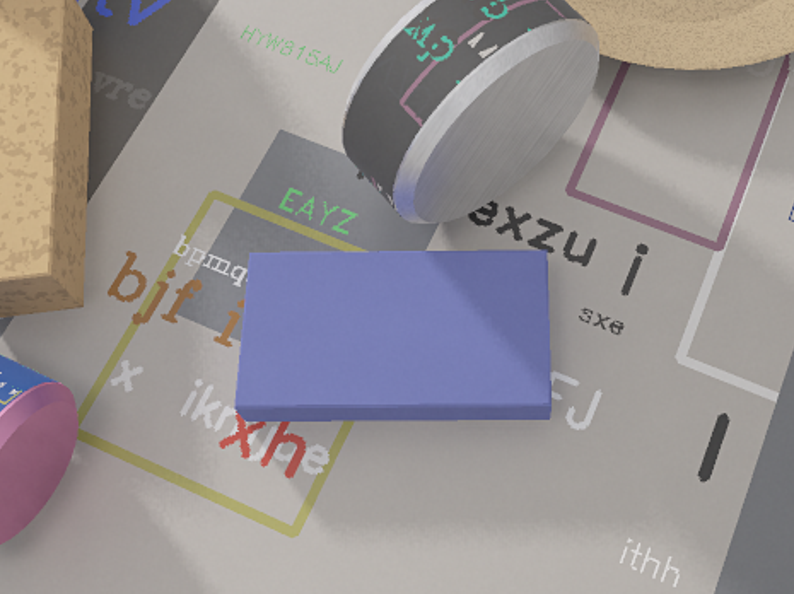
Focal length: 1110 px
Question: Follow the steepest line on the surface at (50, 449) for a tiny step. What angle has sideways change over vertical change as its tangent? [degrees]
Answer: 0

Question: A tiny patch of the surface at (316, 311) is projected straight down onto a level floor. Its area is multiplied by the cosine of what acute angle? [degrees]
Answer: 0

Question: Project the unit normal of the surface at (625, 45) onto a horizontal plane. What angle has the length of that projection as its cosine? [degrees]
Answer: 62

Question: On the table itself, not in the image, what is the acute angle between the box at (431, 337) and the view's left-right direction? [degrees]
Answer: 2

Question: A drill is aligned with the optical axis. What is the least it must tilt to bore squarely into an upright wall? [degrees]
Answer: 69

